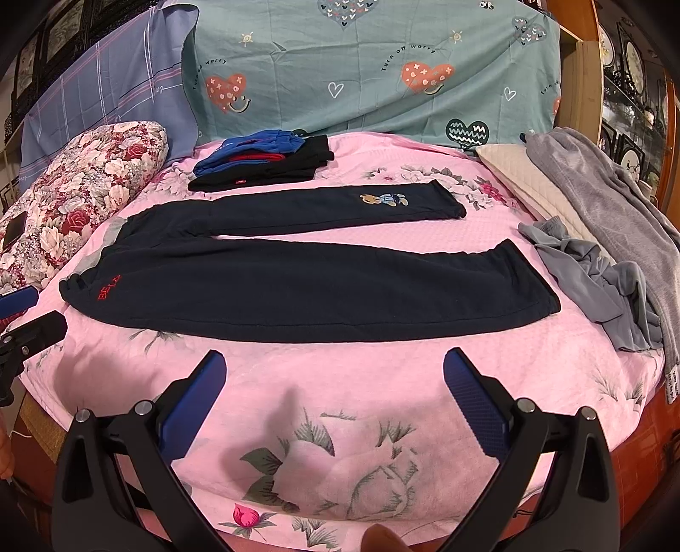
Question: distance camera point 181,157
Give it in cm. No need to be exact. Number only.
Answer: 61

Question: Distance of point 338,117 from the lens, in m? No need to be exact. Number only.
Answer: 0.62

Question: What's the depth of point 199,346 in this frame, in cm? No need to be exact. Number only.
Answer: 19

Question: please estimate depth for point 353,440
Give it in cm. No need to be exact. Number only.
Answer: 13

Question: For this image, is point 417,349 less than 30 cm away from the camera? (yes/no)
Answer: yes

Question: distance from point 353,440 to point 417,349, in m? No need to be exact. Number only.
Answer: 0.09

